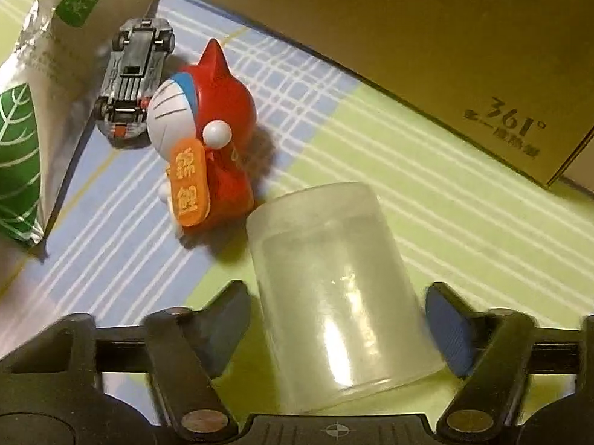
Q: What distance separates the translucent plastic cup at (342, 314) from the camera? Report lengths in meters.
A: 0.123 meters.
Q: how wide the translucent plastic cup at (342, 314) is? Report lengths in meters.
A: 0.046 meters.
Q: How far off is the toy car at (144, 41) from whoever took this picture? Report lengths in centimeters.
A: 20.4 centimeters.
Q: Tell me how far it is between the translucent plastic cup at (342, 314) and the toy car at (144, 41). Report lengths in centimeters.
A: 16.6 centimeters.
